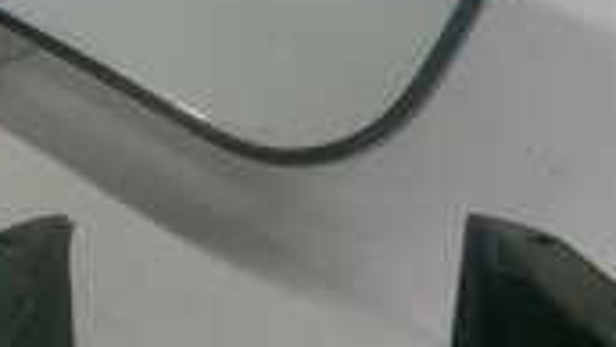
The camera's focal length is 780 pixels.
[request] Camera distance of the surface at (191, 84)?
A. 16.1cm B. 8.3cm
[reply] A. 16.1cm
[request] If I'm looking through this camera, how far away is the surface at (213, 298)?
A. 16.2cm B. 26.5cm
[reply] A. 16.2cm
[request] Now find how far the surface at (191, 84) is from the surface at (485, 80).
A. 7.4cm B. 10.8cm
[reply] B. 10.8cm
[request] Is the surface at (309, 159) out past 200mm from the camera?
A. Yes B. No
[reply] B. No
